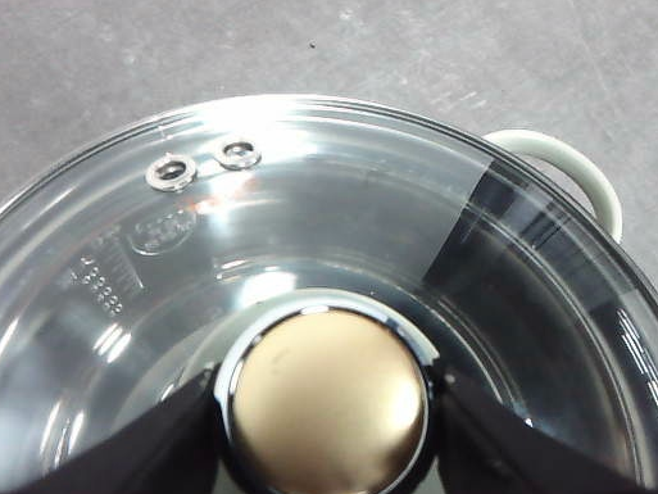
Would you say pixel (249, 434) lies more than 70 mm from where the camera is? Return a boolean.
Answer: True
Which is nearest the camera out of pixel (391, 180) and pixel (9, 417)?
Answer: Pixel (9, 417).
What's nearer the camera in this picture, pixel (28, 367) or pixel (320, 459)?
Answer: Pixel (320, 459).
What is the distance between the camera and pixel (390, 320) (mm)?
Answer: 114 mm.
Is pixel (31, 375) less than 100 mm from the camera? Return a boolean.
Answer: False
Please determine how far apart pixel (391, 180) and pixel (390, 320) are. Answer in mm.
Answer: 116 mm.
